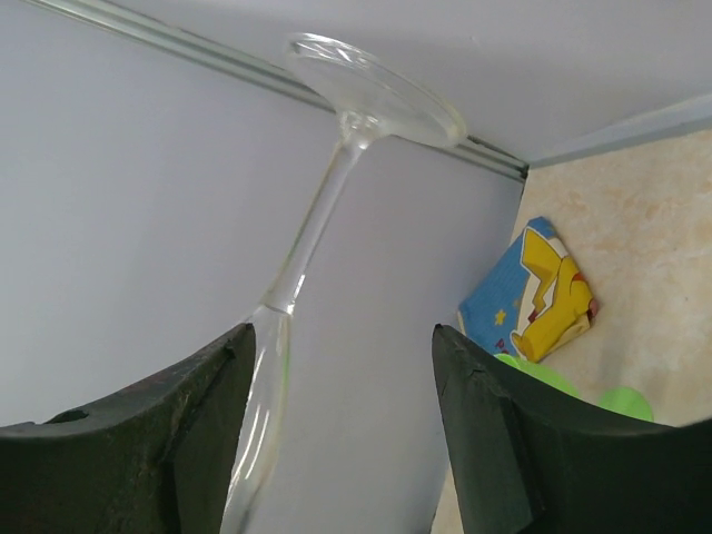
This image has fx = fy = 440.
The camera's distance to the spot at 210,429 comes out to 3.9 inches.
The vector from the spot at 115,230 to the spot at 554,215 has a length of 26.4 inches.
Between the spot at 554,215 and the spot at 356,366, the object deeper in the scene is the spot at 356,366.
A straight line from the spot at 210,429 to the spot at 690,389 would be 18.9 inches long.
